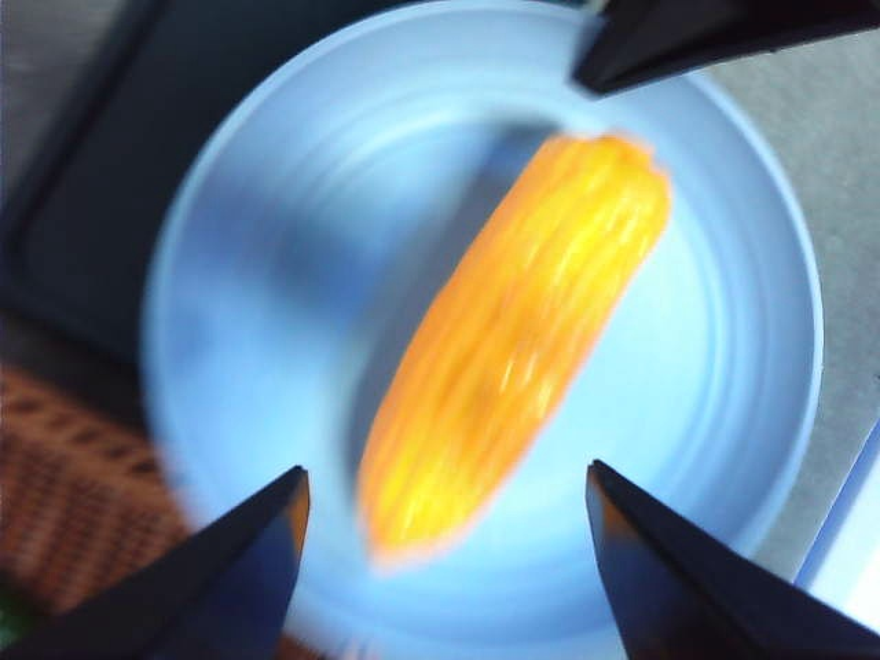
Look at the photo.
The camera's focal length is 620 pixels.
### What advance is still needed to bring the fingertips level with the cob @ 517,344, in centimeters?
7.9 centimeters

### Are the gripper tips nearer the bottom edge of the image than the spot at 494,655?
no

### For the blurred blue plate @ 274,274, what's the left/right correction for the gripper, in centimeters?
6.5 centimeters left

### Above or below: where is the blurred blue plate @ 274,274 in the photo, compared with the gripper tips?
above

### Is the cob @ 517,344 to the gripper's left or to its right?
right

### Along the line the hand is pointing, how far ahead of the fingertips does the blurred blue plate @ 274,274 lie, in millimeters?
116 millimeters

